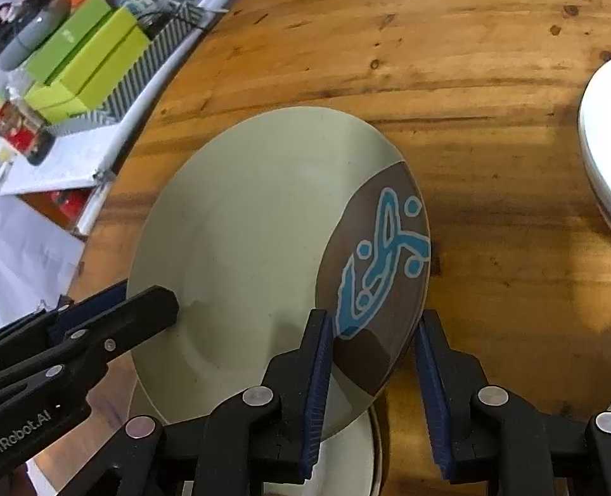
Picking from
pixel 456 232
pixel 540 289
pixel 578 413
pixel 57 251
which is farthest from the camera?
pixel 57 251

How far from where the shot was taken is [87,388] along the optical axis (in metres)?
0.120

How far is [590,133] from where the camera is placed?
0.108 metres

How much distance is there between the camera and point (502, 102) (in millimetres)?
202

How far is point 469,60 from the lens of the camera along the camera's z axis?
230mm

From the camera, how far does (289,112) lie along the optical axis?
0.553 ft

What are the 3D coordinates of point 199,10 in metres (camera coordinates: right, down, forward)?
(-0.182, -0.365, 0.517)

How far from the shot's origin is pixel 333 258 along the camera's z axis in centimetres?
14.5

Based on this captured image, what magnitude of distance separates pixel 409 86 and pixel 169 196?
0.172 meters

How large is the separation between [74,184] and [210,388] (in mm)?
450

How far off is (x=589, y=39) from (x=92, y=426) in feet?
1.534

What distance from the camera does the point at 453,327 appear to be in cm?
16.5

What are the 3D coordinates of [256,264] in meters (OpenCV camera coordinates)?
(-0.021, 0.007, 0.164)

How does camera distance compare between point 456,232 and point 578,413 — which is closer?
point 578,413

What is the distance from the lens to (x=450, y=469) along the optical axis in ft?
0.211

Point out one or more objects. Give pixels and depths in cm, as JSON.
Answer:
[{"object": "worn wooden counter", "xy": [496, 57], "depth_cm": 22.0}]

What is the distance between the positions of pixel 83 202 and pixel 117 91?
608 millimetres

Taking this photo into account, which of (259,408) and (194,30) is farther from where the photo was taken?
(194,30)
